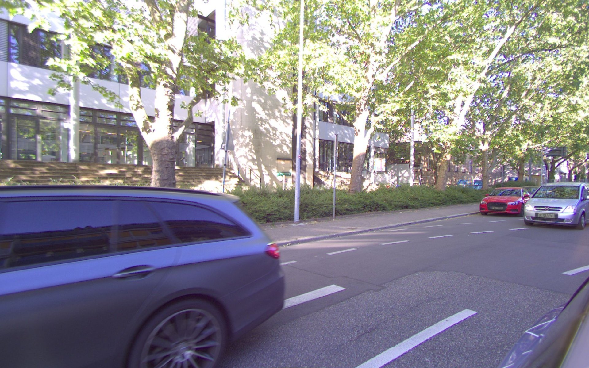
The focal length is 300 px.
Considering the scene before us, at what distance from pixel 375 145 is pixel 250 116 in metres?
20.8

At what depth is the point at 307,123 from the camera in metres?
22.0

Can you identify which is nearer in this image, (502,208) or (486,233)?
(486,233)

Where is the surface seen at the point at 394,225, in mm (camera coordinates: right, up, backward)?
(3818, -1584, -11176)

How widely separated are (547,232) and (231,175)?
14275 millimetres

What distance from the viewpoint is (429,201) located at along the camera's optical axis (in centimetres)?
1721

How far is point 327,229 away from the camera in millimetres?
9537

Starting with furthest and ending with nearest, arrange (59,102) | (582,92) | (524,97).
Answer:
(524,97)
(582,92)
(59,102)

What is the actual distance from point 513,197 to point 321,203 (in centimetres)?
1002

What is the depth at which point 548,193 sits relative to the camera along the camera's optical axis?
40.9 feet

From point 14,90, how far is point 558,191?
25555 mm

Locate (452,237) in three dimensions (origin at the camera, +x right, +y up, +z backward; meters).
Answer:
(4.54, -1.53, -8.51)

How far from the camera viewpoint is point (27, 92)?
15869 mm

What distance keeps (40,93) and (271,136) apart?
12742 millimetres

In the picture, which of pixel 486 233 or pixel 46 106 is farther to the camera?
pixel 46 106

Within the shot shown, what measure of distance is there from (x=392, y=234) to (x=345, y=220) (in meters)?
2.50

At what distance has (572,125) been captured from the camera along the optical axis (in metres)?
29.7

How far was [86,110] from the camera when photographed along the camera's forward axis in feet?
69.9

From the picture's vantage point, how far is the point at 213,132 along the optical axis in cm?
2271

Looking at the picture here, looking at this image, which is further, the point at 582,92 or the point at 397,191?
the point at 582,92

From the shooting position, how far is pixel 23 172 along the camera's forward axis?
39.4 feet

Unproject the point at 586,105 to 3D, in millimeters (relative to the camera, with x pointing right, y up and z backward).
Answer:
(28166, 6889, -29017)

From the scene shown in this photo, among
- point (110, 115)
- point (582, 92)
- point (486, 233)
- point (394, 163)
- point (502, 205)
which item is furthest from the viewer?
point (394, 163)
